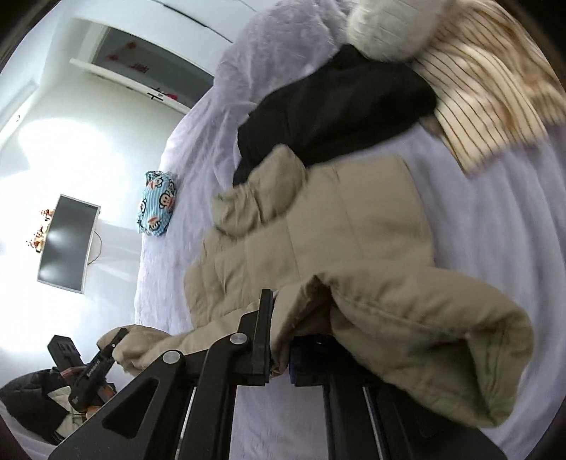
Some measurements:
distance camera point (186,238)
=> 67.3cm
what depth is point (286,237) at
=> 33.7cm
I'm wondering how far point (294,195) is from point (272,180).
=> 4.7cm
